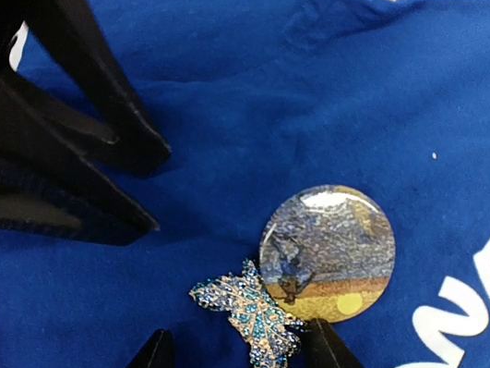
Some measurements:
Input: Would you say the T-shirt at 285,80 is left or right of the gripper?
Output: Right
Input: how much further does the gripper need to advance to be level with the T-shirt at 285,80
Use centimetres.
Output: 6.5 centimetres
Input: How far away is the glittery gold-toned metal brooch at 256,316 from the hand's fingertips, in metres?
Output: 0.012 metres
